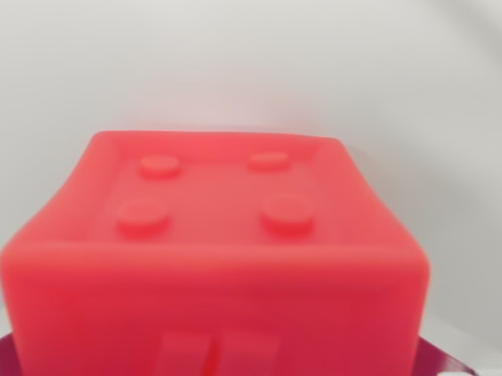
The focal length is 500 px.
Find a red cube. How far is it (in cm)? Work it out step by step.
Position in the image: (189, 254)
Edge pixels: (1, 253), (422, 253)
Apparent span = 422 − 1 = 421 px
Actual span ≈ 5.6 cm
Depth = focal length × actual span ÷ apparent span = 500 × 5.6 ÷ 421 = 6.7 cm
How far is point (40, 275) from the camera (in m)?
0.066
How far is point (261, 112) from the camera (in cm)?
11.6
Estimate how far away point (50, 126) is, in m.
0.117
